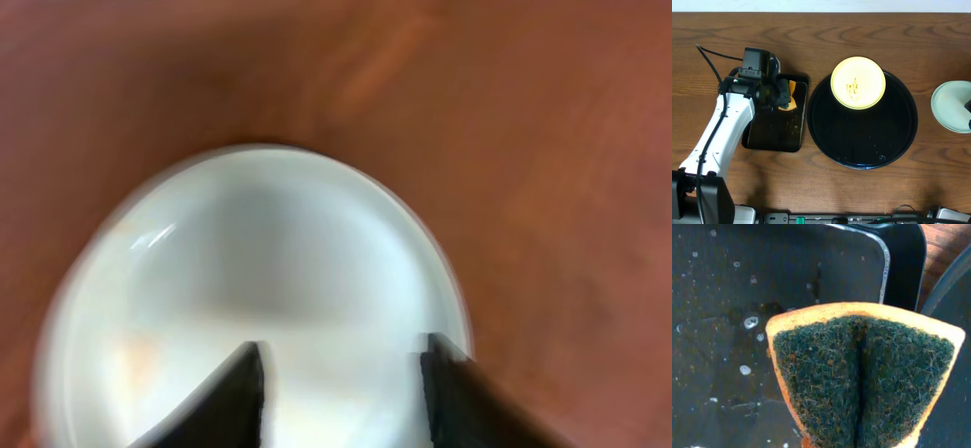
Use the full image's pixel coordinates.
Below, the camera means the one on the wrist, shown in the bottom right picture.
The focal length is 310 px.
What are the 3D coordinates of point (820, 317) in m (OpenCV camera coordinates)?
(0.000, -0.005, 0.081)

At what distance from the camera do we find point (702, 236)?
19.1cm

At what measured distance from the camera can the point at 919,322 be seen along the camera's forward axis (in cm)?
7.9

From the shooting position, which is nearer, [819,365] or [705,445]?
[819,365]

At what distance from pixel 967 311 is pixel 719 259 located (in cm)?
18.1

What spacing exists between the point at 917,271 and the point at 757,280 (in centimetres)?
9.9

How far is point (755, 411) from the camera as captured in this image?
0.668 feet

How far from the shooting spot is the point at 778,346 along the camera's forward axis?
82 millimetres

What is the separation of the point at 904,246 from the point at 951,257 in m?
0.057

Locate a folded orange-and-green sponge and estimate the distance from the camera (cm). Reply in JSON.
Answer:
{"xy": [864, 378], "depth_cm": 8.3}

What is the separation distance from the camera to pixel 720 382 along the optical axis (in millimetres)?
198

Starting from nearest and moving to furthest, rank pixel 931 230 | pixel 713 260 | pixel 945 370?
pixel 945 370, pixel 713 260, pixel 931 230

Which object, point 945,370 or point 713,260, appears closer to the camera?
point 945,370

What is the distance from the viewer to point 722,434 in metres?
0.200

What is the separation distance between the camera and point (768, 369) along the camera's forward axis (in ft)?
0.669

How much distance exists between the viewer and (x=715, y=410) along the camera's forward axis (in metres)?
0.199

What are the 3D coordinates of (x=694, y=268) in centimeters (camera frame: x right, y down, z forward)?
(-7.5, -4.0, 19.2)

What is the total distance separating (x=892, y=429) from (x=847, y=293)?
14.2 cm
